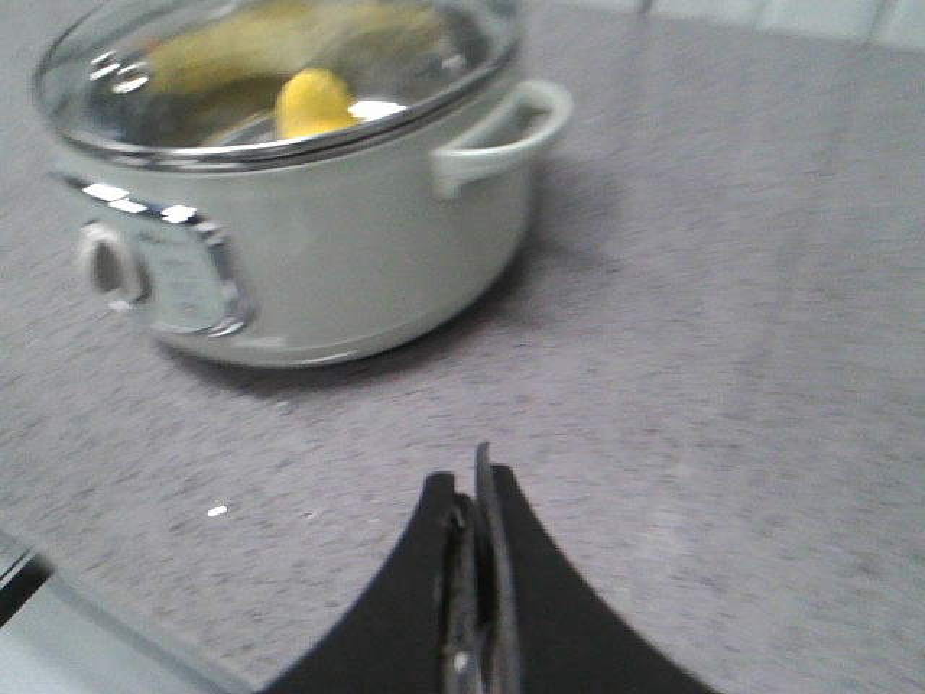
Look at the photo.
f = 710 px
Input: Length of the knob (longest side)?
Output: The estimated length of the knob is 1.5 inches.
